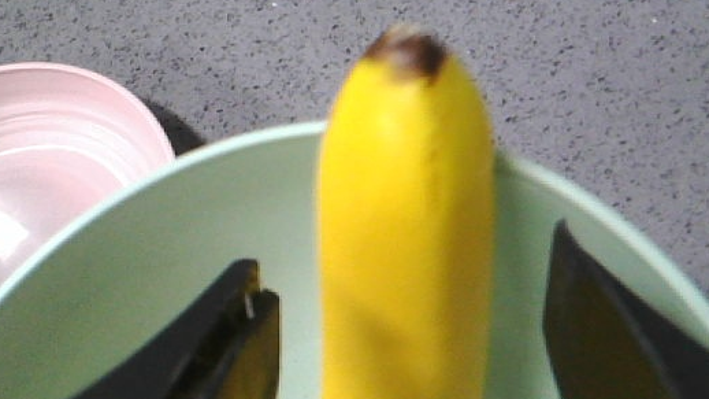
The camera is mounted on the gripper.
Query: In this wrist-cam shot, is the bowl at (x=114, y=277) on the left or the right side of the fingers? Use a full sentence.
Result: The bowl at (x=114, y=277) lies to the gripper's left.
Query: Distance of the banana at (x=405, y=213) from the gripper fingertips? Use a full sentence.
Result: The banana at (x=405, y=213) lies roughly 2.1 centimeters from the fingertips.
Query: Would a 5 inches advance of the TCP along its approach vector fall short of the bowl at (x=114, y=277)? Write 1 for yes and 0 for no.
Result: 0
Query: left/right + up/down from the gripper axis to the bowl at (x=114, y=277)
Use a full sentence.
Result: The in-plane displacement from the gripper axis to the bowl at (x=114, y=277) amounts to 8.1 centimeters to the left and 3.6 centimeters down.
